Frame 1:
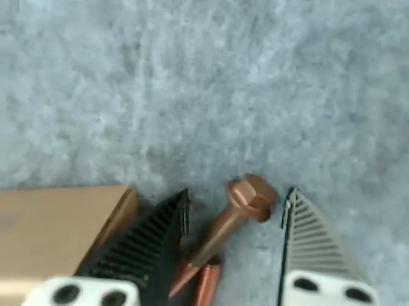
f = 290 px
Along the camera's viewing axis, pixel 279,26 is 9.6 centimeters out.
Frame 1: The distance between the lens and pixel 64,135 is 11.6 centimeters.
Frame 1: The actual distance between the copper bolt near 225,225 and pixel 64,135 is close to 7.4 centimeters.
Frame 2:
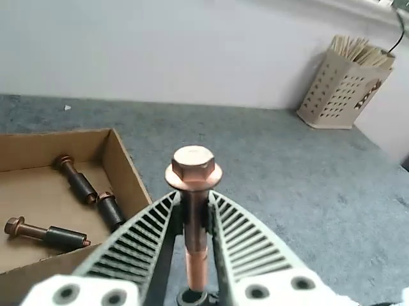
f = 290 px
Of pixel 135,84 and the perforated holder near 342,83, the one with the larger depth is the perforated holder near 342,83.
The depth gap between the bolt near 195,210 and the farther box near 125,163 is 22.1 centimeters.
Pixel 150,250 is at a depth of 9.5 centimeters.
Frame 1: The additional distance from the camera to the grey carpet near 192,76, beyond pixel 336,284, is 2.8 centimeters.
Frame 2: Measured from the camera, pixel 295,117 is 67.5 centimeters away.
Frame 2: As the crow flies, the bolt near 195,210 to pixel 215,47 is 44.8 centimeters.
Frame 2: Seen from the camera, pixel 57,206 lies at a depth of 31.0 centimeters.
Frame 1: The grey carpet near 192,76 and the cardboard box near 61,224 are 6.9 centimeters apart.
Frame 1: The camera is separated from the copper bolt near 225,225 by 11.7 centimeters.
